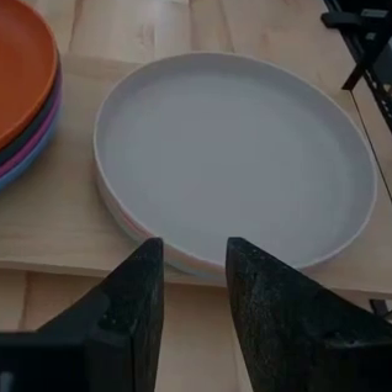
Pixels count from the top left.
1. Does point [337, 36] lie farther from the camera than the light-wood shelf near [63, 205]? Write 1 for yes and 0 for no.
1
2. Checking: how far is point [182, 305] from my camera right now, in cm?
Estimated at 27.9 cm.
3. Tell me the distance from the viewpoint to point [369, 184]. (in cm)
Close to 26.6 cm.
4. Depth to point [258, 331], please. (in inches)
That's 3.3 in.
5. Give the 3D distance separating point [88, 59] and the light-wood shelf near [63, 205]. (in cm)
~15.4 cm
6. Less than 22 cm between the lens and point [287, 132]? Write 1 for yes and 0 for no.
0
